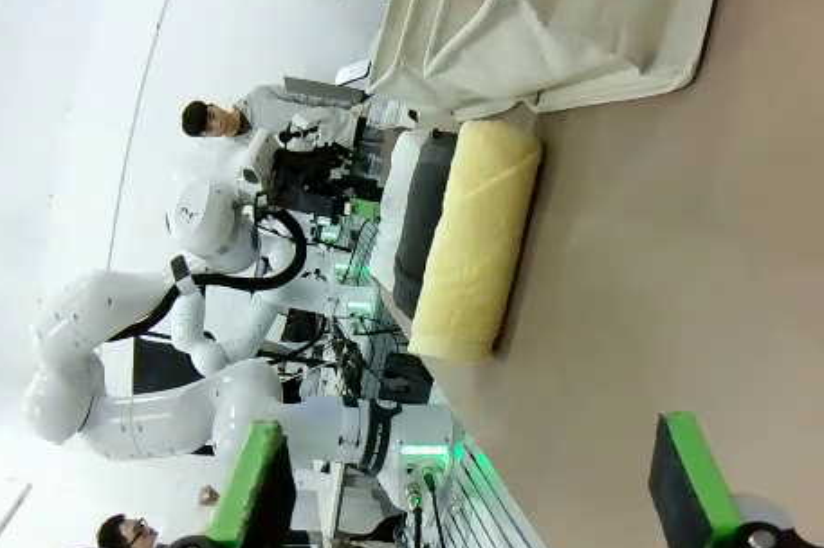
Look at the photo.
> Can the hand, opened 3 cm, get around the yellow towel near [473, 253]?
No.
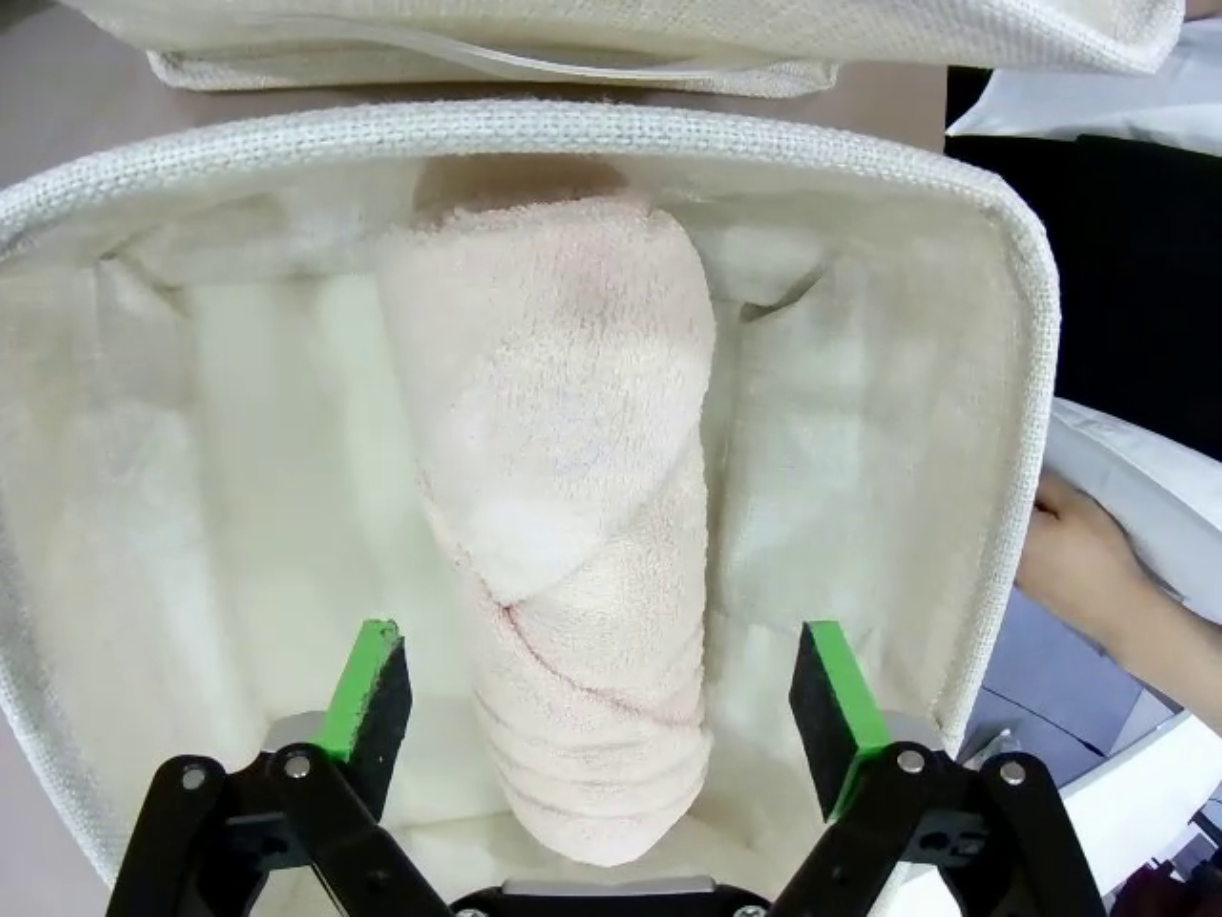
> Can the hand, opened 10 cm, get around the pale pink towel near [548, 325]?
Yes.
